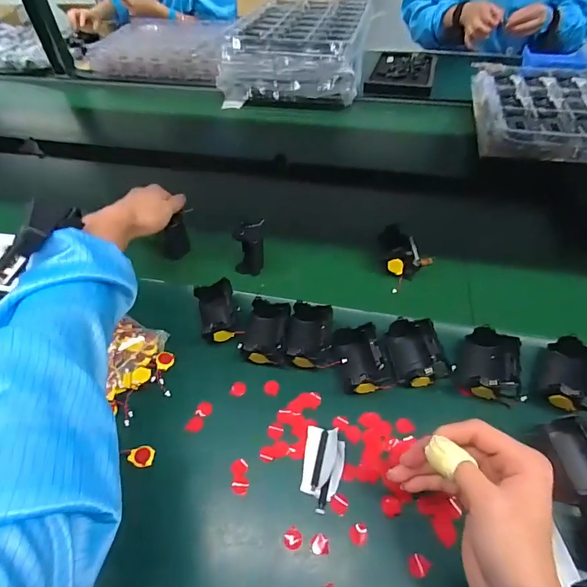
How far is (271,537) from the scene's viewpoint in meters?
0.35

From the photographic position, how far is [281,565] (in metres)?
0.34

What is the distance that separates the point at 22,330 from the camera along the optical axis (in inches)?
11.09

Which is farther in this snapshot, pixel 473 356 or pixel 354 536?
pixel 473 356

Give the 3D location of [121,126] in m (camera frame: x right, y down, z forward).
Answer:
(-0.500, -0.485, 1.158)

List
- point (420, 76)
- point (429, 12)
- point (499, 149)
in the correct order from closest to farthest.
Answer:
1. point (499, 149)
2. point (420, 76)
3. point (429, 12)

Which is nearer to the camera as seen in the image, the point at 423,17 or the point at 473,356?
the point at 473,356

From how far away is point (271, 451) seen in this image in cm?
39.8

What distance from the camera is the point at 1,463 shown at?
0.666ft

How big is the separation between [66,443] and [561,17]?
1.40m

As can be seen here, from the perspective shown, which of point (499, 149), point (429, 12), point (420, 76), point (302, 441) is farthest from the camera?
point (429, 12)

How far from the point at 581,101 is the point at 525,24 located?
356 mm

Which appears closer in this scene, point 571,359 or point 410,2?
point 571,359

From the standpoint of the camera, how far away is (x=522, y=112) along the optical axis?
73.2 centimetres

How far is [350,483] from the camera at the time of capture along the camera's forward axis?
379 millimetres

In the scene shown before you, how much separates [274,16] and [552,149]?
0.72m

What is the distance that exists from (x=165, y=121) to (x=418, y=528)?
118.4cm

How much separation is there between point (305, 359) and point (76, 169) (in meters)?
1.21

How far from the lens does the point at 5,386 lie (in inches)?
9.35

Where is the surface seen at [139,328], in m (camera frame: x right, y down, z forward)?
(-0.189, 0.043, 0.489)

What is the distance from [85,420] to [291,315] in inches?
10.67

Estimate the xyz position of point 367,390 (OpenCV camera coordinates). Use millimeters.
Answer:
(79, 104, 426)

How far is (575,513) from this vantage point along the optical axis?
0.35m
